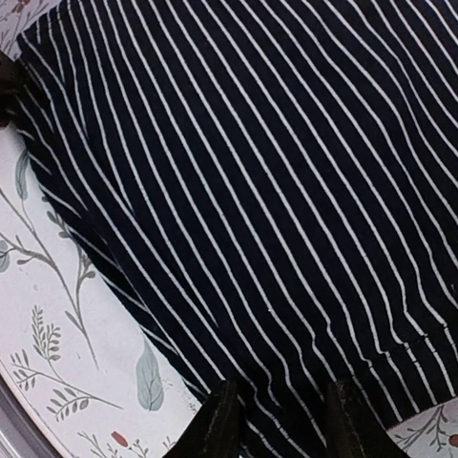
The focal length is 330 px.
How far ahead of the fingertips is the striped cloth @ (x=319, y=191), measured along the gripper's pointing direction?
Approx. 3.3 cm
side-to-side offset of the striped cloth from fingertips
Right 1.2 cm
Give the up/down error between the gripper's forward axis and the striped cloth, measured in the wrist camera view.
Up 5.4 cm
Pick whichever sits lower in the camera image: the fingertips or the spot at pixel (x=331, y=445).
The spot at pixel (x=331, y=445)
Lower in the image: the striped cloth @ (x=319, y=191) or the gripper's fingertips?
The gripper's fingertips
